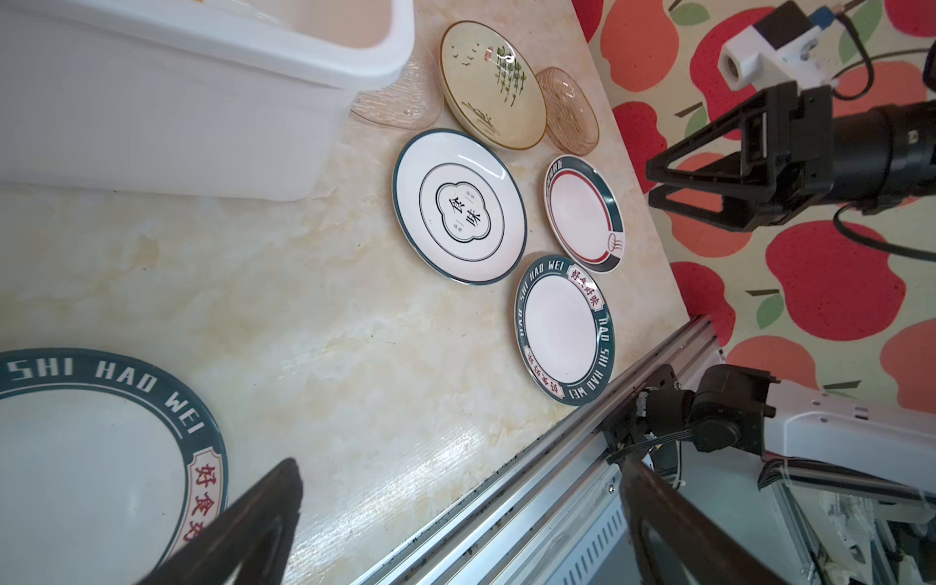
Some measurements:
### To get to the lettered plate at 563,325 in this view, which way must the plastic bin at 157,96 slide, left or right? Format: JSON
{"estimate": "right"}

### Which vertical direction in the frame gets the lettered plate at 563,325 over to the plastic bin at 157,96? Format: JSON
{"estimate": "up"}

### So to get the lettered plate at 563,325 to the plastic bin at 157,96, are we moving it closer to the camera or farther from the camera? Format: JSON
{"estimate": "closer"}

